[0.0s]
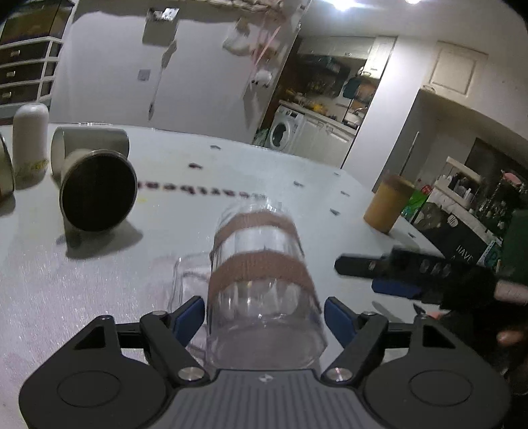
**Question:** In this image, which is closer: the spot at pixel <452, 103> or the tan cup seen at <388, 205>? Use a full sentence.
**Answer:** Between the spot at pixel <452, 103> and the tan cup seen at <388, 205>, the one more in the foreground is the tan cup seen at <388, 205>.

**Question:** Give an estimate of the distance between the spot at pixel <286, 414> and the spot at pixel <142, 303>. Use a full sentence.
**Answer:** The distance from the spot at pixel <286, 414> to the spot at pixel <142, 303> is 16.4 centimetres.

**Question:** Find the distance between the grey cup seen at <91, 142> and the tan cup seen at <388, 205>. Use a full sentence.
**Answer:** The grey cup seen at <91, 142> and the tan cup seen at <388, 205> sit about 53.2 centimetres from each other.

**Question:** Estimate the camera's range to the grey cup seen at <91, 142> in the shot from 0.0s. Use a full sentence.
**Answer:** The grey cup seen at <91, 142> in the shot from 0.0s appears at a camera distance of 27.2 centimetres.

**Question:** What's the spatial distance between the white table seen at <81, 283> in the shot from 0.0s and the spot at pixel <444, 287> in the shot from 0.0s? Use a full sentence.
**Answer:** Going straight from the white table seen at <81, 283> in the shot from 0.0s to the spot at pixel <444, 287> in the shot from 0.0s covers 27.5 centimetres.

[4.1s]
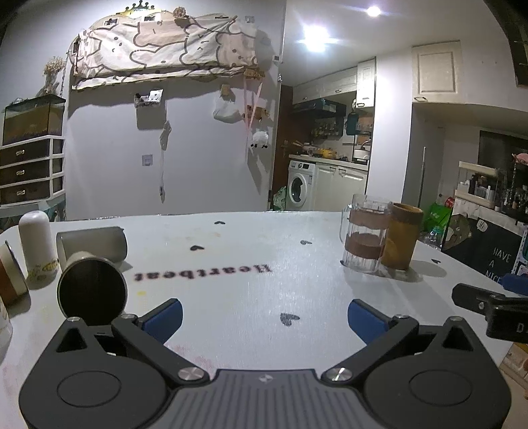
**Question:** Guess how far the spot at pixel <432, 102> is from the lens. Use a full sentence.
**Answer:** Along the camera's viewing axis, the spot at pixel <432, 102> is 133.7 centimetres out.

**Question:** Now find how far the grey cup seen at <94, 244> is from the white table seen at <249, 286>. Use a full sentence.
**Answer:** The white table seen at <249, 286> and the grey cup seen at <94, 244> sit about 24.9 centimetres from each other.

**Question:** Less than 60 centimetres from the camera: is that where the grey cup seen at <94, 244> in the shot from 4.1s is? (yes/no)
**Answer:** yes

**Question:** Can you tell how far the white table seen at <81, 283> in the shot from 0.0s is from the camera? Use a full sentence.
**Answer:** Measured from the camera, the white table seen at <81, 283> in the shot from 0.0s is 15.8 centimetres away.

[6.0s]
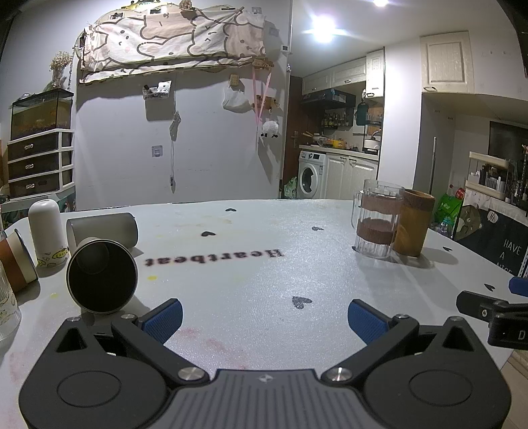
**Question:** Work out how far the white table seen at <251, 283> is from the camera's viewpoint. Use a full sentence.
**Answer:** Measured from the camera, the white table seen at <251, 283> is 31.6 centimetres away.

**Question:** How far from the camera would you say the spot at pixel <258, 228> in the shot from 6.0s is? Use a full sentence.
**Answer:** The distance between the lens and the spot at pixel <258, 228> in the shot from 6.0s is 52.0 centimetres.

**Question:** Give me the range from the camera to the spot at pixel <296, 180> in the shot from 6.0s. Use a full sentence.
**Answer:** The image puts the spot at pixel <296, 180> in the shot from 6.0s at a depth of 353.8 centimetres.

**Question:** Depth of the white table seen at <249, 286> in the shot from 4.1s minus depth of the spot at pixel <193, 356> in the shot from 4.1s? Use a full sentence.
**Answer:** The depth offset of the white table seen at <249, 286> in the shot from 4.1s relative to the spot at pixel <193, 356> in the shot from 4.1s is 14.2 centimetres.

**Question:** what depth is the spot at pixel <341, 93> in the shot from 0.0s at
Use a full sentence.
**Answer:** The depth at the spot at pixel <341, 93> in the shot from 0.0s is 280.9 centimetres.

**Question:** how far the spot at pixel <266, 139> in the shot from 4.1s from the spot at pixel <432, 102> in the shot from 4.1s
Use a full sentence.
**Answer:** The distance of the spot at pixel <266, 139> in the shot from 4.1s from the spot at pixel <432, 102> in the shot from 4.1s is about 122.4 centimetres.

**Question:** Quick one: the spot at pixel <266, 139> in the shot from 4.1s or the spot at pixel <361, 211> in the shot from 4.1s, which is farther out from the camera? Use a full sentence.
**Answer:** Comparing the spot at pixel <361, 211> in the shot from 4.1s with the spot at pixel <266, 139> in the shot from 4.1s, the object at greater depth is the spot at pixel <266, 139> in the shot from 4.1s.

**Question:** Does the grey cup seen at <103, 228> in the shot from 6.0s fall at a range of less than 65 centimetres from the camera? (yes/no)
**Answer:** yes

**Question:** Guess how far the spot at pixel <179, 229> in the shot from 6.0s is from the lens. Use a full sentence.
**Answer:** The depth of the spot at pixel <179, 229> in the shot from 6.0s is 48.5 centimetres.

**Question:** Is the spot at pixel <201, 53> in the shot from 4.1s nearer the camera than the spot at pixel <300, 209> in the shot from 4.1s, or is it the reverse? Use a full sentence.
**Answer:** Comparing the spot at pixel <201, 53> in the shot from 4.1s and the spot at pixel <300, 209> in the shot from 4.1s, the smaller distance from the camera belongs to the spot at pixel <201, 53> in the shot from 4.1s.

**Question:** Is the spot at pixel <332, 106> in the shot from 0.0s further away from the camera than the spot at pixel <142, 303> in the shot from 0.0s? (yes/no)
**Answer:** yes

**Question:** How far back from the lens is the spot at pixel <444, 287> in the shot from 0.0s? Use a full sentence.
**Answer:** The image puts the spot at pixel <444, 287> in the shot from 0.0s at a depth of 13.6 centimetres.

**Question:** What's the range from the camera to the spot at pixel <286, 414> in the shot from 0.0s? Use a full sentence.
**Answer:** Seen from the camera, the spot at pixel <286, 414> in the shot from 0.0s lies at a depth of 4.2 centimetres.

